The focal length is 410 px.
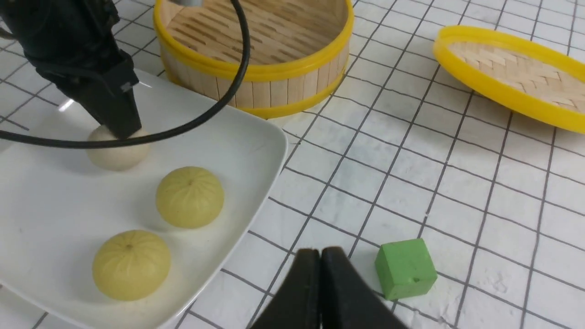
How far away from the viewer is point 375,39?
1.814 ft

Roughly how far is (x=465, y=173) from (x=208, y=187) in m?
0.253

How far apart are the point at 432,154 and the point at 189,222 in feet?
0.829

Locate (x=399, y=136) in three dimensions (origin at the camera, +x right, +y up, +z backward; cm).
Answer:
(10.5, 3.8, -44.6)

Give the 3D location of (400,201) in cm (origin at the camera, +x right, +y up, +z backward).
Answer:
(9.4, -2.8, -39.5)

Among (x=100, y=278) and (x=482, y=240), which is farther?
(x=482, y=240)

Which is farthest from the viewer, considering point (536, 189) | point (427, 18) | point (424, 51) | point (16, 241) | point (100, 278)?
point (427, 18)

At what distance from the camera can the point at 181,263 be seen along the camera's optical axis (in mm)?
341

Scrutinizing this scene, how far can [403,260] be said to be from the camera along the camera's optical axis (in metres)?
0.318

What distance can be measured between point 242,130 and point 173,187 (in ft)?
0.354

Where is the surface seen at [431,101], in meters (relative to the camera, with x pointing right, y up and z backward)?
(0.151, 0.082, -0.481)

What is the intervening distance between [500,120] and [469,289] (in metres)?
0.213

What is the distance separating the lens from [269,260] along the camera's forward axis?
0.354 metres

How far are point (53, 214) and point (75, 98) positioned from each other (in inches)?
4.68

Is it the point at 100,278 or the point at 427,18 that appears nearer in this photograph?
the point at 100,278

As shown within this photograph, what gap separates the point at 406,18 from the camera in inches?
23.16

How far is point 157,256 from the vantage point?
0.312m

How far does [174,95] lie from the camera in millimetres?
447

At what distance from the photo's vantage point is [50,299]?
0.317m

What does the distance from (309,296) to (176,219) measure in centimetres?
27.6

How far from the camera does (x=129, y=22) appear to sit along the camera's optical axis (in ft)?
1.840

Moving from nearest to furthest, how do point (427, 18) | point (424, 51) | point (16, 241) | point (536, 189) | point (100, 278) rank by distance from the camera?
point (100, 278) < point (16, 241) < point (536, 189) < point (424, 51) < point (427, 18)

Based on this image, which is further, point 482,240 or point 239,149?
point 239,149
